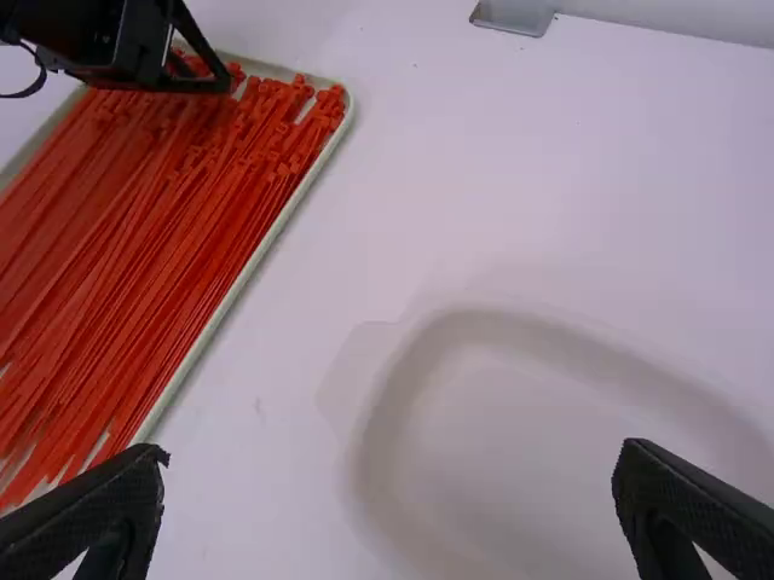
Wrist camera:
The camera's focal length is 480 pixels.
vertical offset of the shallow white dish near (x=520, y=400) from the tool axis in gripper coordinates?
down: 9.5 cm
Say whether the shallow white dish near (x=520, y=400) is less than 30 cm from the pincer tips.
yes
